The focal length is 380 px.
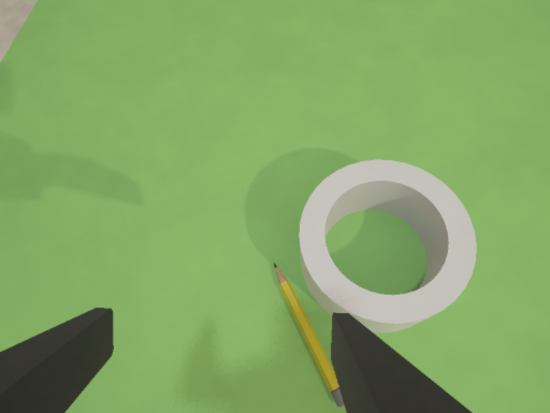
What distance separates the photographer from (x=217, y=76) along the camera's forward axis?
368 millimetres

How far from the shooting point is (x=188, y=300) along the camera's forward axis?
281 mm

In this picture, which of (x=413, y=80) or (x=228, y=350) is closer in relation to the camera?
(x=228, y=350)

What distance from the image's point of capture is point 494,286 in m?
0.268

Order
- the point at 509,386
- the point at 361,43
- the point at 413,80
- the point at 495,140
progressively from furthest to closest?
the point at 361,43 > the point at 413,80 > the point at 495,140 > the point at 509,386

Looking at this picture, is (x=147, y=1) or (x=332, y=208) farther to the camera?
(x=147, y=1)

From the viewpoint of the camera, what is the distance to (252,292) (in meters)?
0.280

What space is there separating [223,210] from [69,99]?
0.657 feet

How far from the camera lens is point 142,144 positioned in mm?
342

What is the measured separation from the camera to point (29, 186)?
13.09 inches

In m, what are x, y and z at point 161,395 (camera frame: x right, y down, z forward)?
(-0.076, 0.126, 0.256)

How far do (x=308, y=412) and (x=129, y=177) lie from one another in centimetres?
23.0

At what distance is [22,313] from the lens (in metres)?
0.286

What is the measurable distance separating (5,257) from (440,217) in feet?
1.080

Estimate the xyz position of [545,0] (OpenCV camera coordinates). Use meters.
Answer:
(0.266, -0.202, 0.376)

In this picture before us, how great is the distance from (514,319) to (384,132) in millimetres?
170

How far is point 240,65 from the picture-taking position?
1.220 feet
